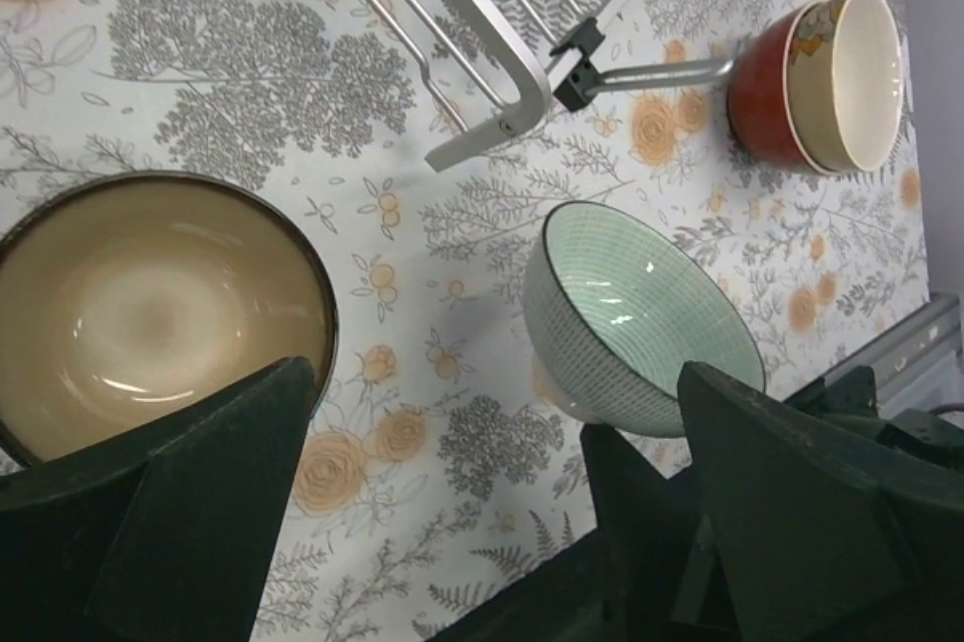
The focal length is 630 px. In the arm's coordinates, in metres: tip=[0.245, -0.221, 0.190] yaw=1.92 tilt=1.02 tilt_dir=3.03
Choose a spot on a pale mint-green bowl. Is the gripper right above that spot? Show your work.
Pale mint-green bowl: at (620, 308)
Where the gripper would land: (328, 342)
Offset right in the picture: about 0.129 m
Offset up in the picture: about 0.014 m
Picture right, in the arm's axes = (cos(yaw), sin(yaw)) = (cos(1.92), sin(1.92)) = (-0.342, 0.940)
Picture up, in the arm's axes = (-sin(yaw), cos(yaw)) = (-0.940, -0.342)
Move = offset right * picture right + offset up * picture up = 0.129 * (-0.342, 0.940) + 0.014 * (-0.940, -0.342) = (-0.057, 0.116) m
New position = tip + move = (0.245, -0.221) + (-0.057, 0.116) = (0.188, -0.105) m
Length of the move = sqrt((-0.057)^2 + 0.116^2) = 0.129 m
Lined up (within 0.02 m)? 0.129 >= 0.02, so no
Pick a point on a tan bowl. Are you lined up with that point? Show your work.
Tan bowl: at (154, 287)
Where the gripper would land: (328, 342)
Offset right in the picture: about -0.054 m
Offset up in the picture: about 0.022 m
Picture right, in the arm's axes = (cos(yaw), sin(yaw)) = (cos(1.92), sin(1.92)) = (-0.342, 0.940)
Picture up, in the arm's axes = (-sin(yaw), cos(yaw)) = (-0.940, -0.342)
Move = offset right * picture right + offset up * picture up = -0.054 * (-0.342, 0.940) + 0.022 * (-0.940, -0.342) = (-0.002, -0.058) m
New position = tip + move = (0.245, -0.221) + (-0.002, -0.058) = (0.243, -0.279) m
Length of the move = sqrt((-0.002)^2 + (-0.058)^2) = 0.058 m
Lined up (within 0.02 m)? 0.058 >= 0.02, so no
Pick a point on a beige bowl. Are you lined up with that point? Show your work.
Beige bowl: at (830, 76)
Where the gripper would land: (328, 342)
Offset right in the picture: about 0.281 m
Offset up in the picture: about 0.148 m
Picture right, in the arm's axes = (cos(yaw), sin(yaw)) = (cos(1.92), sin(1.92)) = (-0.342, 0.940)
Picture up, in the arm's axes = (-sin(yaw), cos(yaw)) = (-0.940, -0.342)
Move = offset right * picture right + offset up * picture up = 0.281 * (-0.342, 0.940) + 0.148 * (-0.940, -0.342) = (-0.235, 0.214) m
New position = tip + move = (0.245, -0.221) + (-0.235, 0.214) = (0.010, -0.007) m
Length of the move = sqrt((-0.235)^2 + 0.214^2) = 0.318 m
Lined up (within 0.02 m)? 0.318 >= 0.02, so no
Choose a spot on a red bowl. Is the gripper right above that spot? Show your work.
Red bowl: at (759, 106)
Where the gripper would land: (328, 342)
Offset right in the picture: about 0.292 m
Offset up in the picture: about 0.144 m
Picture right, in the arm's axes = (cos(yaw), sin(yaw)) = (cos(1.92), sin(1.92)) = (-0.342, 0.940)
Picture up, in the arm's axes = (-sin(yaw), cos(yaw)) = (-0.940, -0.342)
Move = offset right * picture right + offset up * picture up = 0.292 * (-0.342, 0.940) + 0.144 * (-0.940, -0.342) = (-0.235, 0.225) m
New position = tip + move = (0.245, -0.221) + (-0.235, 0.225) = (0.010, 0.004) m
Length of the move = sqrt((-0.235)^2 + 0.225^2) = 0.325 m
Lined up (within 0.02 m)? 0.325 >= 0.02, so no
